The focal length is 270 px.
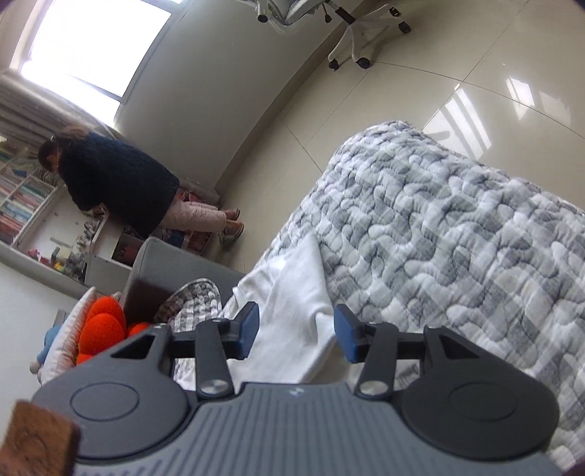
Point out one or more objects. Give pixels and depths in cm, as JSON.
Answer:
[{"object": "person", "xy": [117, 183], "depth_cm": 107.5}, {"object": "shirt", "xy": [293, 278], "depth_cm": 23.6}, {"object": "quilt", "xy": [457, 238], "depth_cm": 15.2}]

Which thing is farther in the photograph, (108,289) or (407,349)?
(108,289)

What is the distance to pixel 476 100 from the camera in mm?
567

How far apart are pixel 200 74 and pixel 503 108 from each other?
5.756ft

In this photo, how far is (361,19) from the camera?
41.19 inches

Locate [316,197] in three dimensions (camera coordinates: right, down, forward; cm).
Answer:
(2.5, -5.0, 30.3)

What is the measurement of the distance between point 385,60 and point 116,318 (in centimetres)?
143.0

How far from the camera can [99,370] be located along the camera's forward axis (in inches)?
2.05

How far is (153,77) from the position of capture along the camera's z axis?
1431 millimetres

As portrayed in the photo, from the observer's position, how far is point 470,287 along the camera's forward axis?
0.13 m

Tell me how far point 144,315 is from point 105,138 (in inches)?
39.71

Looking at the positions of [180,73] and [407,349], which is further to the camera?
[180,73]

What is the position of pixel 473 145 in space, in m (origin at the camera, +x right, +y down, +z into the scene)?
(0.459, -0.248, 0.552)

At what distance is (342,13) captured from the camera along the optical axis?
1034 mm

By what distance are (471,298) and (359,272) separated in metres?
0.09

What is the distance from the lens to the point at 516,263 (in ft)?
0.38

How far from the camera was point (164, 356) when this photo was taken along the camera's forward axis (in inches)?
2.75

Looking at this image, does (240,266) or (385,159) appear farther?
(240,266)
